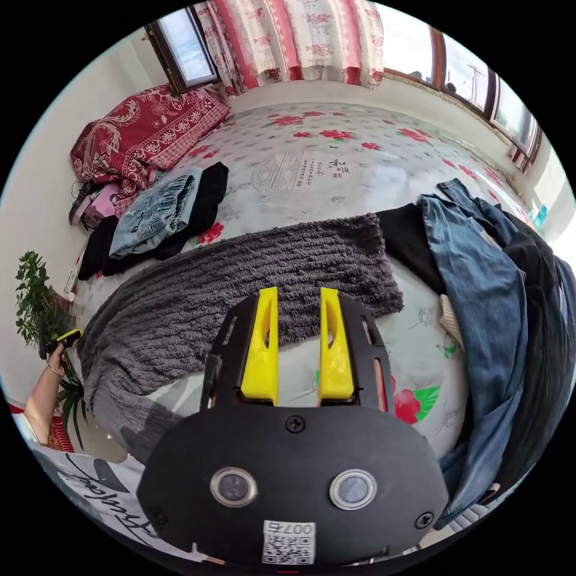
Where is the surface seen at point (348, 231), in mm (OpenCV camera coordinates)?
(138, -148, 365)

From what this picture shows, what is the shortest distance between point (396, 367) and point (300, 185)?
1.845ft

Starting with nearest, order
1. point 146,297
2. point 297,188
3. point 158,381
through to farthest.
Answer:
point 158,381
point 146,297
point 297,188

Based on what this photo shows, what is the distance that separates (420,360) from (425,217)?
1.226 feet

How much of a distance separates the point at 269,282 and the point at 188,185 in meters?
0.446

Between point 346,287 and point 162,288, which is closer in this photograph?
point 346,287

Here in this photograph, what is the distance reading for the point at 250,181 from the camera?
52.2 cm

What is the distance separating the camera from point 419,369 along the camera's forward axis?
263 mm

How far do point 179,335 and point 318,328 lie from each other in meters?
0.310

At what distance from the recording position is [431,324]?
289mm

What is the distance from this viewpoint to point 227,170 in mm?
519

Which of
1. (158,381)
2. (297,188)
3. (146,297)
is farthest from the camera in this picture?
(297,188)

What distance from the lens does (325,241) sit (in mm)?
364

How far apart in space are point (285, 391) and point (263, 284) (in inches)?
8.51

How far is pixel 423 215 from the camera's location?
0.348m

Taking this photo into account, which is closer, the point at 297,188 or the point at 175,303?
the point at 175,303

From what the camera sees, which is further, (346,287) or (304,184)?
(304,184)

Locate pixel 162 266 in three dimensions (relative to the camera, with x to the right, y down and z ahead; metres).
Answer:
(-0.359, -0.082, 0.395)

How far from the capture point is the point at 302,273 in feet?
1.125

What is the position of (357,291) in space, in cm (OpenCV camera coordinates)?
(13.4, -0.6, 31.5)

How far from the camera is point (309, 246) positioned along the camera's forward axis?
36.6 centimetres

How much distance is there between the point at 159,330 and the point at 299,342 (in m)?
0.355

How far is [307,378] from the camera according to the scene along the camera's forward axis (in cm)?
29.5
